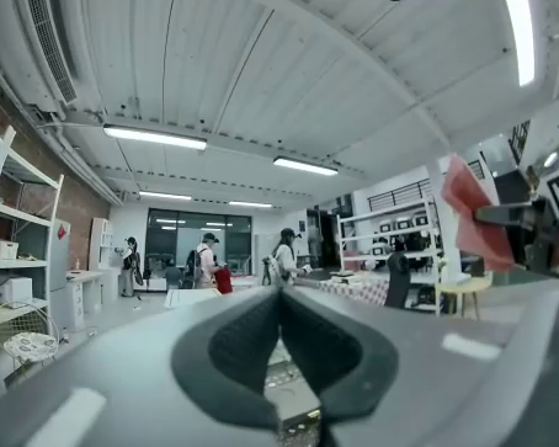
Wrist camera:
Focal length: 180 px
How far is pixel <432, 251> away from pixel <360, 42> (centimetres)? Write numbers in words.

two hundred eighty-eight centimetres

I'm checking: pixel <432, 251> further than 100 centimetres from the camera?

yep

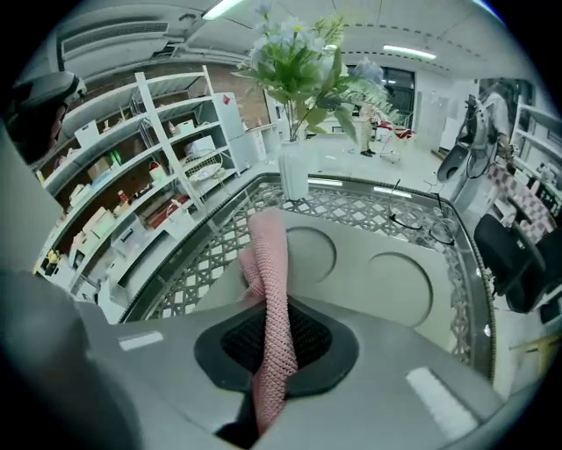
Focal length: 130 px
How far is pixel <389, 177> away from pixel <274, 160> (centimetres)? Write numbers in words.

two hundred twenty-six centimetres

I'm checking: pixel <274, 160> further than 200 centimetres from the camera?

yep

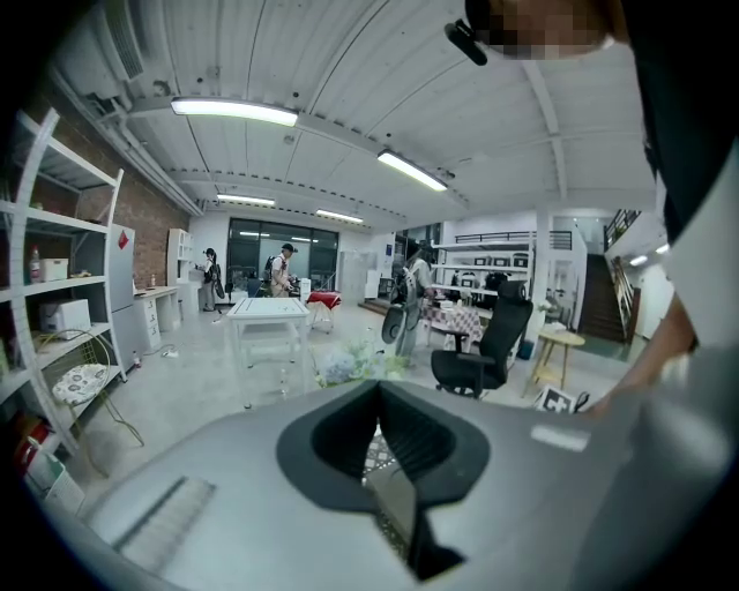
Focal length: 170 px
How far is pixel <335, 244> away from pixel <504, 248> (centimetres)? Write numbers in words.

four hundred forty-six centimetres

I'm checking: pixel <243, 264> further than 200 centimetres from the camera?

yep

